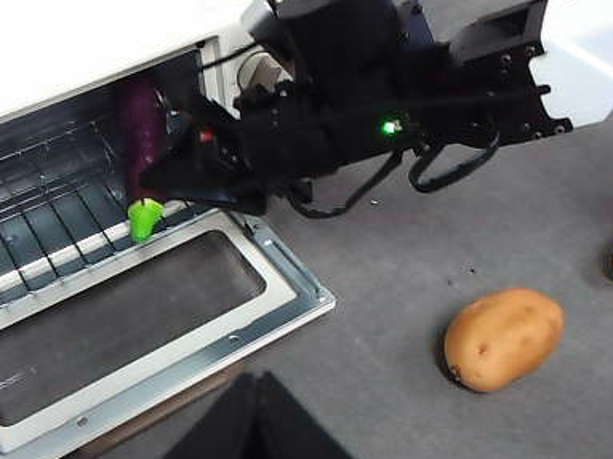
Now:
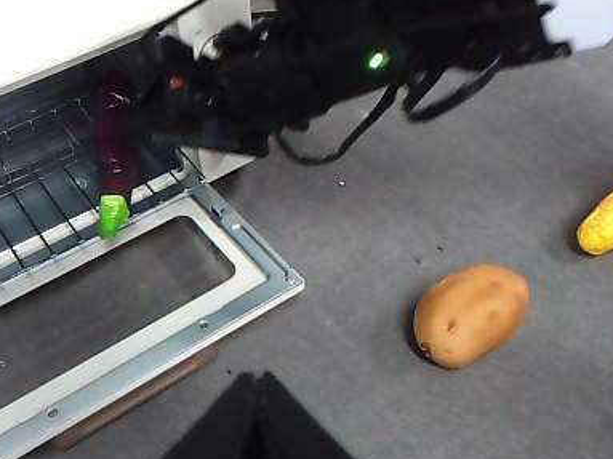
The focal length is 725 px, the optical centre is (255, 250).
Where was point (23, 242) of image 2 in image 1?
[58, 251]
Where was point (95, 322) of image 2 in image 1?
[125, 332]
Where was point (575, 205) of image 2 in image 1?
[612, 231]
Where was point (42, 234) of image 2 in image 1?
[77, 243]
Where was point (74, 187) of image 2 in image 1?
[110, 199]
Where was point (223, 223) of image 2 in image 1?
[255, 238]
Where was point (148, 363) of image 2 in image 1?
[176, 376]
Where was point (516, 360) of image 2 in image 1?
[548, 387]
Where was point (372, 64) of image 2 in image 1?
moved
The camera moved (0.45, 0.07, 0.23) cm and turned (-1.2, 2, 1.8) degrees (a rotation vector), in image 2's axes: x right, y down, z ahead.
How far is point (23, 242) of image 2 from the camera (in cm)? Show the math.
Same point in image 1: (58, 251)
Lens distortion: small
With the camera's turn undone = (58, 251) rotated by (1.2, -2, -1.8) degrees = (30, 242)
Shift in x = 30 − 23 = 7 px, too small to triangulate
Estimated depth ≈ 59.3 cm
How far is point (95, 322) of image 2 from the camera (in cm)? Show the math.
Same point in image 1: (125, 332)
Lens distortion: small
With the camera's turn undone = (125, 332) rotated by (1.2, -2, -1.8) degrees = (101, 322)
Shift in x = 101 − 95 = 6 px, too small to triangulate
Estimated depth ≈ 59.8 cm
